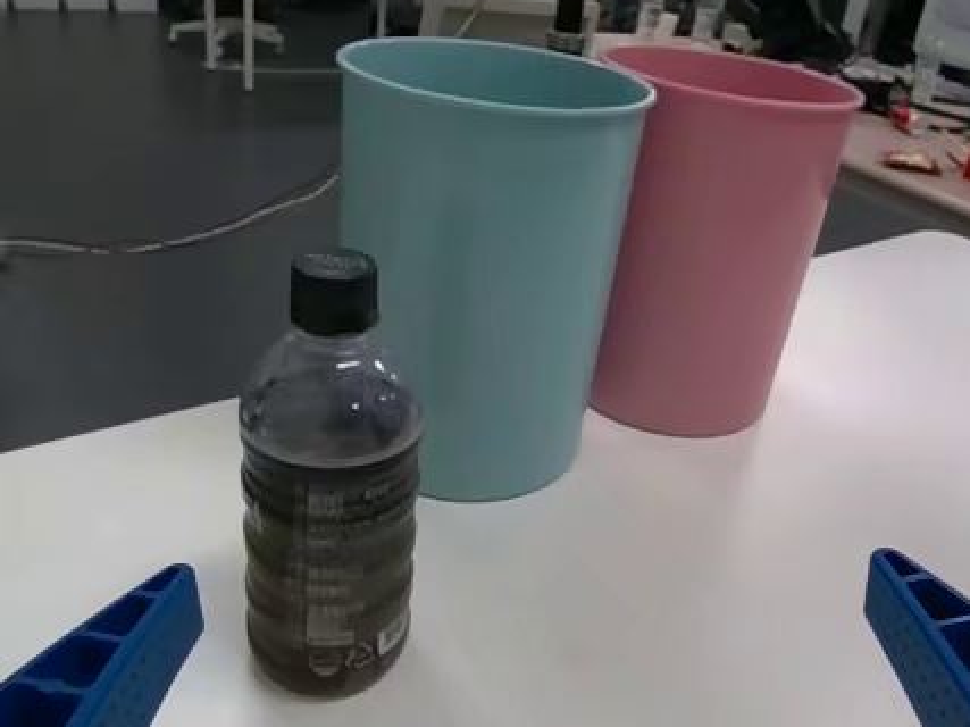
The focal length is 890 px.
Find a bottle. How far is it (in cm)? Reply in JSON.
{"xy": [330, 510], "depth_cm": 32.0}
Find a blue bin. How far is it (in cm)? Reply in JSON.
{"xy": [478, 262], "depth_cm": 42.5}
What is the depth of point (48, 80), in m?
4.33
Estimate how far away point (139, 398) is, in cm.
200.7
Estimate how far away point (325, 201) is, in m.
3.30
